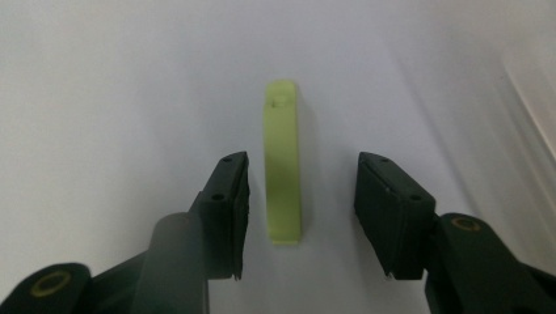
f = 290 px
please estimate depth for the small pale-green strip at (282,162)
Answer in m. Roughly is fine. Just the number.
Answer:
0.11
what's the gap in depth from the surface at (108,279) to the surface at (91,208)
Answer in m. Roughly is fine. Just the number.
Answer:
0.08
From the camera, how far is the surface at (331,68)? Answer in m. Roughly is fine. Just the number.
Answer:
0.12
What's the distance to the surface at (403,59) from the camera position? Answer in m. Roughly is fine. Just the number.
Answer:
0.12
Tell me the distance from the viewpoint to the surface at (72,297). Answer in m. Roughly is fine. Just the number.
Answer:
0.05
